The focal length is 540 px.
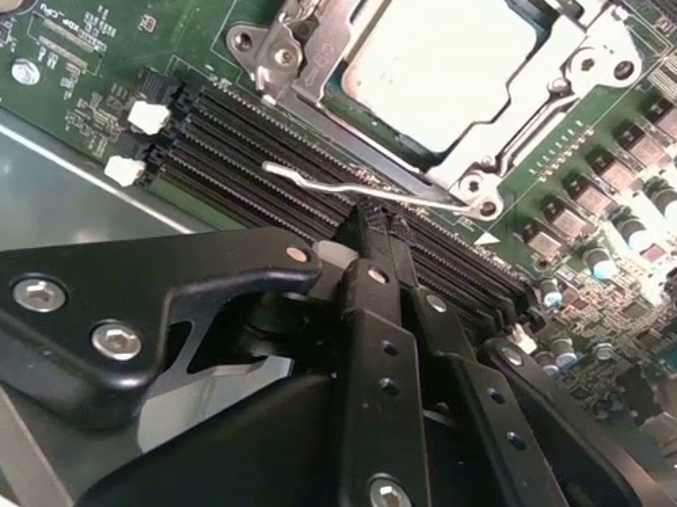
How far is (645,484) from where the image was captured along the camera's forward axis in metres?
0.090

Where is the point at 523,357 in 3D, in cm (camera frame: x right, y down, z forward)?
(4.1, 2.3, 11.8)

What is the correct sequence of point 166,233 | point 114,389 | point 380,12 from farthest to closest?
point 166,233 > point 380,12 > point 114,389

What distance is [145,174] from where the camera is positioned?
0.168 meters

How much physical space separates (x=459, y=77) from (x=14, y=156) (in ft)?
0.452

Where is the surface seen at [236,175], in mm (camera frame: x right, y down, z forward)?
(-33, -26, 177)

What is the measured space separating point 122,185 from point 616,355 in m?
0.196

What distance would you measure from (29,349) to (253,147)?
117 mm

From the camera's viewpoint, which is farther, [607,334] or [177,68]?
[607,334]

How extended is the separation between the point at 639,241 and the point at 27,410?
0.582 ft

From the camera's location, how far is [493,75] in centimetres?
15.0

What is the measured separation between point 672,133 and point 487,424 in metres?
0.121

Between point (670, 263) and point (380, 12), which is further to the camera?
point (670, 263)

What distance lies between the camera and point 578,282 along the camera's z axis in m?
0.197

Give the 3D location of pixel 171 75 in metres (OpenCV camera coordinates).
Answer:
(-0.050, -0.054, 0.163)

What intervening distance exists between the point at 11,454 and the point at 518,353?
97 millimetres

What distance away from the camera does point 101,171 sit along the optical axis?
180 mm

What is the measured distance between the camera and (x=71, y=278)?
75 millimetres

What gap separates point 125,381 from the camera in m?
0.065

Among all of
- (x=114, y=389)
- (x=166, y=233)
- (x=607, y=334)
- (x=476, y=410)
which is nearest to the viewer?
(x=114, y=389)

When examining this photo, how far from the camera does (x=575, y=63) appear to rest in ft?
0.487

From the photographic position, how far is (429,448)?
0.273 feet

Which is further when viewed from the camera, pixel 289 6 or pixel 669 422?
pixel 669 422
